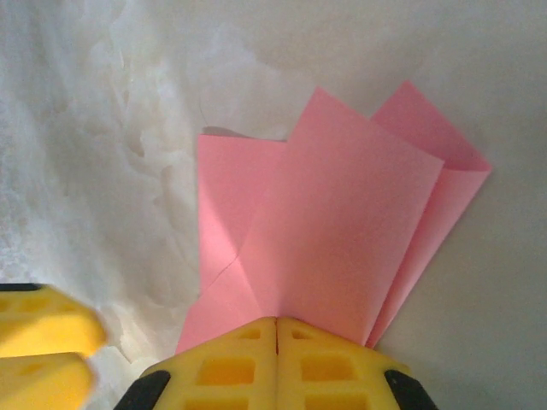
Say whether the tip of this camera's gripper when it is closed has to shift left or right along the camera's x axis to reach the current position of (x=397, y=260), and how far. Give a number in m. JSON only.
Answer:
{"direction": "right", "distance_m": 0.024}

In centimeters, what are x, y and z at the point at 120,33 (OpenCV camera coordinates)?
(-5.4, -6.2, 11.8)

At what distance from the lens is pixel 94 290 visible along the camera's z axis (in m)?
0.18

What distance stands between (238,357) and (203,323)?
4.9cm

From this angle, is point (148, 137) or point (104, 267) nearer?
point (148, 137)

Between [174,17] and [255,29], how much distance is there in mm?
33

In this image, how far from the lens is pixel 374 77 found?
64mm

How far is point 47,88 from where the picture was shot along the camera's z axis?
17.1 cm

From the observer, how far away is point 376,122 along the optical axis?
65 mm

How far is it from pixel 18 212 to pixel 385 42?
296 millimetres

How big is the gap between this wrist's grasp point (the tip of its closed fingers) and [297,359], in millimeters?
26

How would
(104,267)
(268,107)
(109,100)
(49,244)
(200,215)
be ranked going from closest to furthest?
(268,107) < (200,215) < (109,100) < (104,267) < (49,244)

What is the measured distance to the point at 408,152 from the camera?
0.06 metres

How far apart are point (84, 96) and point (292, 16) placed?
0.11 m

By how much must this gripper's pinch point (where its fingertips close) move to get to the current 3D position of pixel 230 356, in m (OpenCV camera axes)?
(-0.010, -0.004, -0.023)

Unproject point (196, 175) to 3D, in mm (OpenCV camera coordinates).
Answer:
(-24, -10, 105)

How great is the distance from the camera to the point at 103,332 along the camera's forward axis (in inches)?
5.42

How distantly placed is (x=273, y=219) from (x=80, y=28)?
4.78 inches

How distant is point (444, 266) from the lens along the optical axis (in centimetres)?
6.2

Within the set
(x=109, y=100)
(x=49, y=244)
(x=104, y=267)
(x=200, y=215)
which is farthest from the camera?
(x=49, y=244)

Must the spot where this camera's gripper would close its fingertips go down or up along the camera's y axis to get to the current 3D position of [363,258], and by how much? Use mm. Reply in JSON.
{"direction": "up", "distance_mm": 25}

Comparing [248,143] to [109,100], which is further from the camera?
[109,100]

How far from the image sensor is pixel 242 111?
88mm

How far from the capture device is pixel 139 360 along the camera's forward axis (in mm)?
161

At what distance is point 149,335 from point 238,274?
0.08 meters

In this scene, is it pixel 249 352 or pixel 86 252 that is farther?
pixel 86 252

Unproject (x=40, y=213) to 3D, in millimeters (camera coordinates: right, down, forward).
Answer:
(-155, 4, 221)
